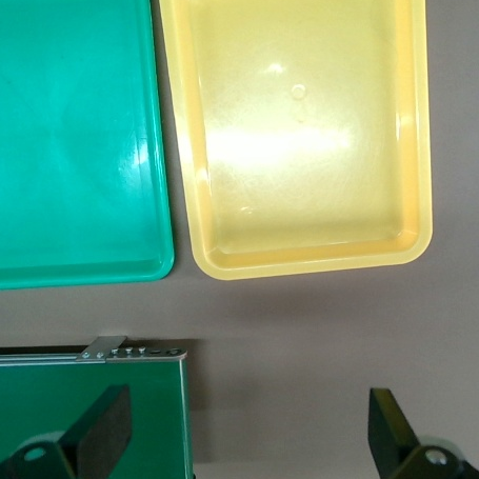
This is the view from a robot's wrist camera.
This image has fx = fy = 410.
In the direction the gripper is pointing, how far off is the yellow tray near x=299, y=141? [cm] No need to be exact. 31
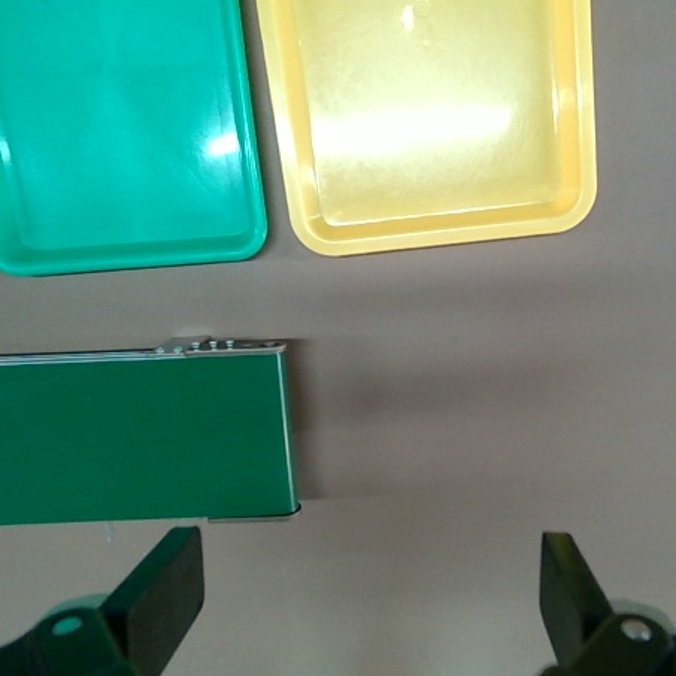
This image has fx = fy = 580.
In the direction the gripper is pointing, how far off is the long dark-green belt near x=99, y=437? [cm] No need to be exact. 33
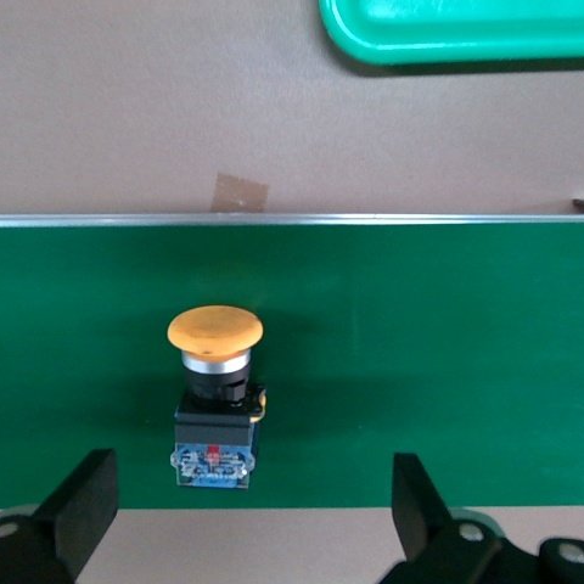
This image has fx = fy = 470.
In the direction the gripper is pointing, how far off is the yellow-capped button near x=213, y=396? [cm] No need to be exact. 3
